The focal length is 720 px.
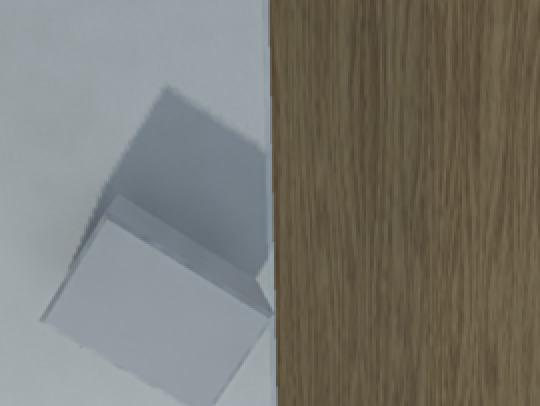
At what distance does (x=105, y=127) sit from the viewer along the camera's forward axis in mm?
194

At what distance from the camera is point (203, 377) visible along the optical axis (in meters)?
0.164

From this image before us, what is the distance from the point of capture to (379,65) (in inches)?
39.58

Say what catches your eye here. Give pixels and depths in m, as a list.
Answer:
- block (161, 307): 0.161 m

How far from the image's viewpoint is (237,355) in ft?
0.541
